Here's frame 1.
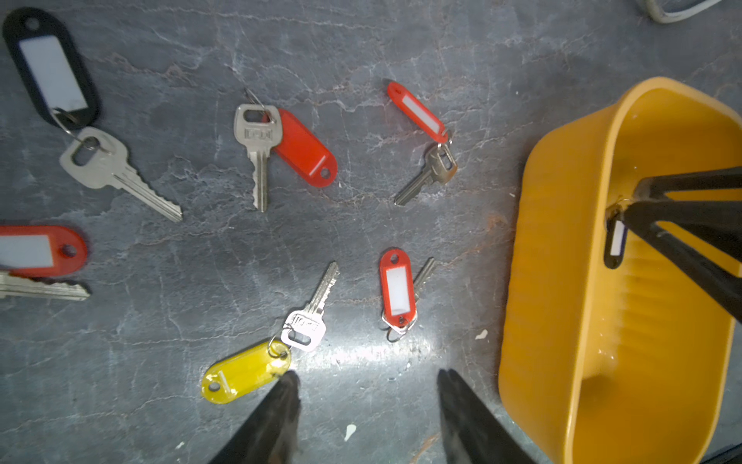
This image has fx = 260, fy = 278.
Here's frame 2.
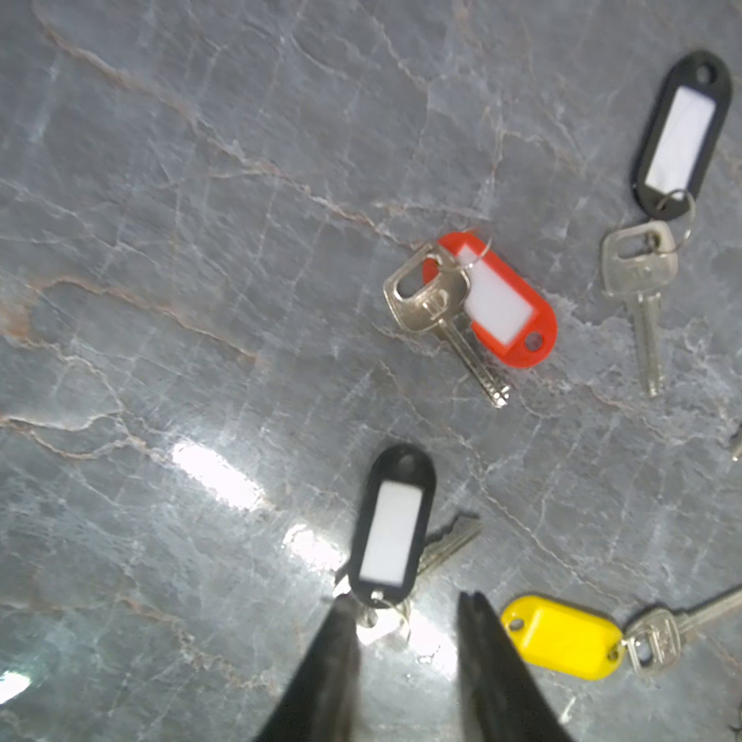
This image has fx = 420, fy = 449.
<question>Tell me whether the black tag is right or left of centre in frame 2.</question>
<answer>right</answer>
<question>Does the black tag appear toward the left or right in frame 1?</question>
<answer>left</answer>
